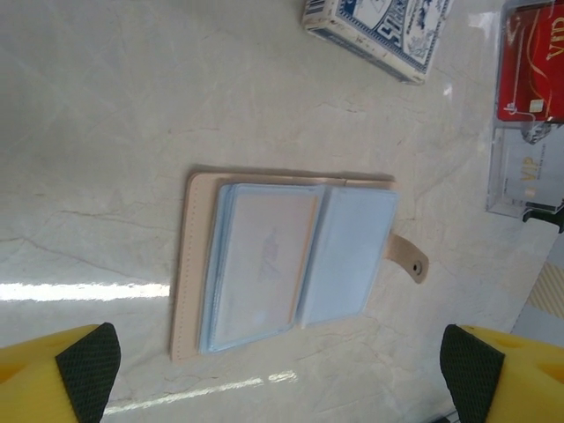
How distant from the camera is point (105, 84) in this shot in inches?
4.96

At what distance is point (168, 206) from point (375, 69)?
0.144 metres

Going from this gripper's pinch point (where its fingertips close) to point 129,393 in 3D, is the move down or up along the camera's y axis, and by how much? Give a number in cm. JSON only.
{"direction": "down", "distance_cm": 5.8}

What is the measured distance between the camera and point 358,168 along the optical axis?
0.224 meters

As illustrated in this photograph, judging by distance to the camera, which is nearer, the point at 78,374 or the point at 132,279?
the point at 78,374

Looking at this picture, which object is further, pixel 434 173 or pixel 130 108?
pixel 434 173

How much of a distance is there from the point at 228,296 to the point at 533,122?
0.301 metres

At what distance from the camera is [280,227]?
0.188 metres

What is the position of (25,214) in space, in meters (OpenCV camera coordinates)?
(-0.091, 0.001, 0.125)

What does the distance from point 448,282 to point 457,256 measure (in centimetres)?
3.0

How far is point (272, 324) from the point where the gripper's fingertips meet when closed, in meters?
0.122

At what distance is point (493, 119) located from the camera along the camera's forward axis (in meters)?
0.311

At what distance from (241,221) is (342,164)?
79 millimetres

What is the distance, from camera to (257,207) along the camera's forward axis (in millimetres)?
175

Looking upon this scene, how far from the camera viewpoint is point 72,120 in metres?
0.124

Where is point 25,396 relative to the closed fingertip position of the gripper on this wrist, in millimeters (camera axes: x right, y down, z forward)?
(-45, -3, -32)

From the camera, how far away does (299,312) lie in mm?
224

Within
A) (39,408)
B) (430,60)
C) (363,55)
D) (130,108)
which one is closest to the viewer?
(39,408)

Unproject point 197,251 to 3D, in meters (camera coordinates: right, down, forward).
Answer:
(-0.039, 0.019, 0.170)

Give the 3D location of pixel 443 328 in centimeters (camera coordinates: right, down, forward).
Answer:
(20.0, 13.9, 41.3)

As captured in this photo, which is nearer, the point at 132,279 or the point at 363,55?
the point at 132,279

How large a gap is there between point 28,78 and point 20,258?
6.5 centimetres

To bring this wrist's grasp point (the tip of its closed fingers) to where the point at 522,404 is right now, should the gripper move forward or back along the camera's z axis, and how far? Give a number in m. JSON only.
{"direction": "back", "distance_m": 0.029}

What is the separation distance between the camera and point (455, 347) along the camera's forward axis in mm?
86

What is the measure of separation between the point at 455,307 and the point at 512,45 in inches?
11.23

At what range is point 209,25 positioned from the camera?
14.1 centimetres

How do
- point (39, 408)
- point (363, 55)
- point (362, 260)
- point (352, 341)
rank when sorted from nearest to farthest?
point (39, 408) → point (363, 55) → point (362, 260) → point (352, 341)
